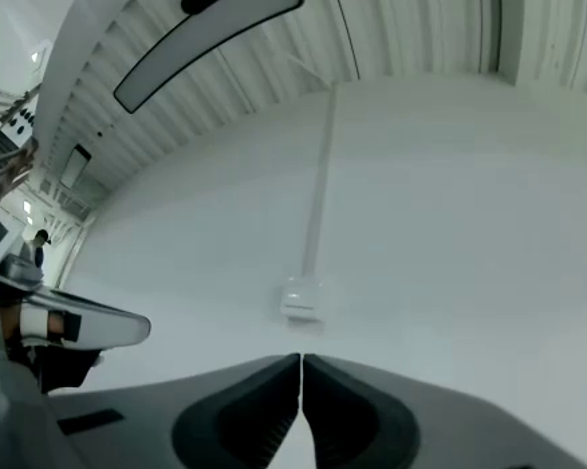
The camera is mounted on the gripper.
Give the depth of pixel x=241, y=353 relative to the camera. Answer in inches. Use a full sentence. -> Seen from the camera, pixel x=241, y=353 lies at a depth of 17.1 inches.
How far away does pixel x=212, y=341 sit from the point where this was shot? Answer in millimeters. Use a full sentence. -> Pixel x=212, y=341 has a depth from the camera of 484 millimeters.
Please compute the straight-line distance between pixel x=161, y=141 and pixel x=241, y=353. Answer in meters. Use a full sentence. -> The direct distance between pixel x=161, y=141 and pixel x=241, y=353 works out to 1.930 meters.
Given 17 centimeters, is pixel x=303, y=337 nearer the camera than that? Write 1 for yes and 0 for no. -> 0
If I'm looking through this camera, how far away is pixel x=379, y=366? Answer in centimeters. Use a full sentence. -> Pixel x=379, y=366 appears at a camera distance of 31.5 centimeters.
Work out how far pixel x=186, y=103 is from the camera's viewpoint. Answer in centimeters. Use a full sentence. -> From where the picture was taken, pixel x=186, y=103 is about 128.4 centimeters away.
